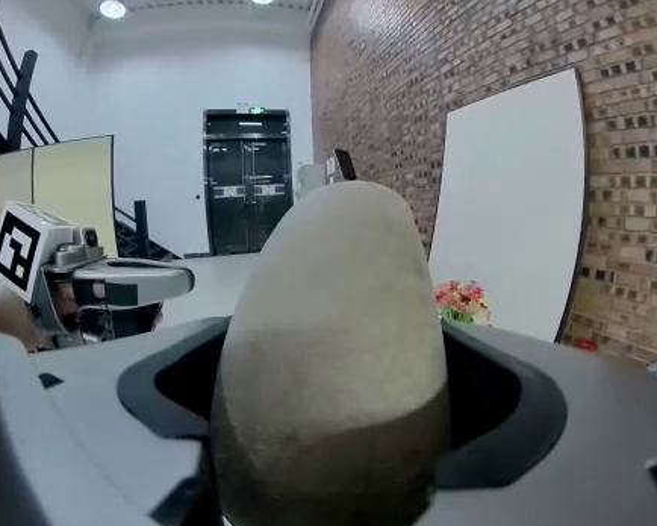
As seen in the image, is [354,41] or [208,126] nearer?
[354,41]

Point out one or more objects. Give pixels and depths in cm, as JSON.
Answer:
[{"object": "case", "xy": [329, 360], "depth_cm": 7.2}]

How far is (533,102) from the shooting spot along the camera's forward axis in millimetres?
695

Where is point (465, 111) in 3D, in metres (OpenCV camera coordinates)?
(0.882, -0.918, 1.100)

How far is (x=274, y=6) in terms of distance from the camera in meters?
3.17

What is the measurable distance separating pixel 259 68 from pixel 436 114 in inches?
177.27

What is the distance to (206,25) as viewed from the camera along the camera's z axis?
2966mm

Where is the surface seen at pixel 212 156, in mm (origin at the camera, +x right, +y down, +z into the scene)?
(-2475, -2139, 4149)

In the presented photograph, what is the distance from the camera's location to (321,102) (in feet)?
11.98

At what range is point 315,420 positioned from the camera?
7.3 cm

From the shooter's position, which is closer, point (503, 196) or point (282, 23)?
point (503, 196)

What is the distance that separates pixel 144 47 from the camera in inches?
108.27

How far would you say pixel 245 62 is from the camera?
11.764 feet

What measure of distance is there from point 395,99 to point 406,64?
34.8cm

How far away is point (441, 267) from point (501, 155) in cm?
75.8

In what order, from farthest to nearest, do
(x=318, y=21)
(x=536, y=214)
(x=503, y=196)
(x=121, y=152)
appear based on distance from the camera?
(x=121, y=152) > (x=318, y=21) > (x=503, y=196) > (x=536, y=214)

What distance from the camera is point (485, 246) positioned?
42.69 inches

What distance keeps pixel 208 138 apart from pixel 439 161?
14.995 ft
